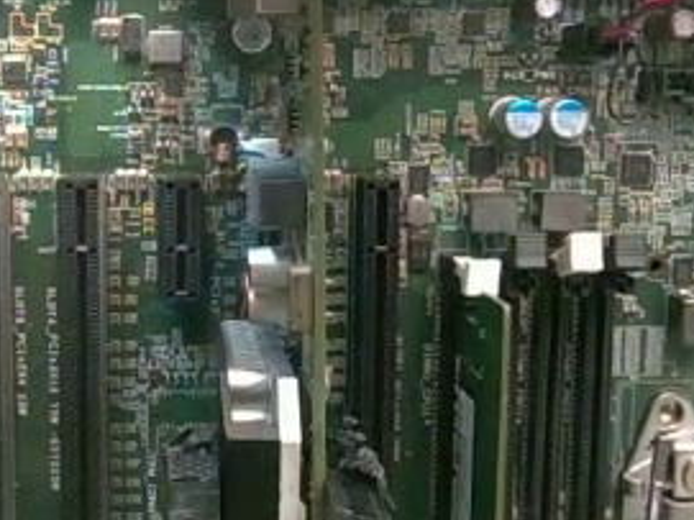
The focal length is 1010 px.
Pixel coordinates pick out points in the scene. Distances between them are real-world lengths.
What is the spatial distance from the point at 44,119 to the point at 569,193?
0.112 metres

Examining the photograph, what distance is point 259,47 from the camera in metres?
0.207

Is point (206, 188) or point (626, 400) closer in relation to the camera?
point (206, 188)

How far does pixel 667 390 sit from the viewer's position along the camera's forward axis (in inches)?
9.27

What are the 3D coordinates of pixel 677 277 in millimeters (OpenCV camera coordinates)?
(71, 3, 231)

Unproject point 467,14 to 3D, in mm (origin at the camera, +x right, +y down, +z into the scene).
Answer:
(25, -52, 214)

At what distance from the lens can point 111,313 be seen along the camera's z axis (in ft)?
0.702

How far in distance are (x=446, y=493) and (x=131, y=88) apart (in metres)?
0.111

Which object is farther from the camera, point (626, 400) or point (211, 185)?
point (626, 400)

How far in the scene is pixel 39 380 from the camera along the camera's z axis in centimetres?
21.3

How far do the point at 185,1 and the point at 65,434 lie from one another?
96mm

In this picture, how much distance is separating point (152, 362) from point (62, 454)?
0.091 feet

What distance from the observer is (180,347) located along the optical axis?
0.713ft

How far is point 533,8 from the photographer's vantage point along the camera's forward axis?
20.7cm

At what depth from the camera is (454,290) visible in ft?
0.709

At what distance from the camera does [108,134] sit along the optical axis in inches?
8.14

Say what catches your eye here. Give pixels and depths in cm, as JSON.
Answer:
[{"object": "motherboard", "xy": [90, 88], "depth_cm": 20.5}]
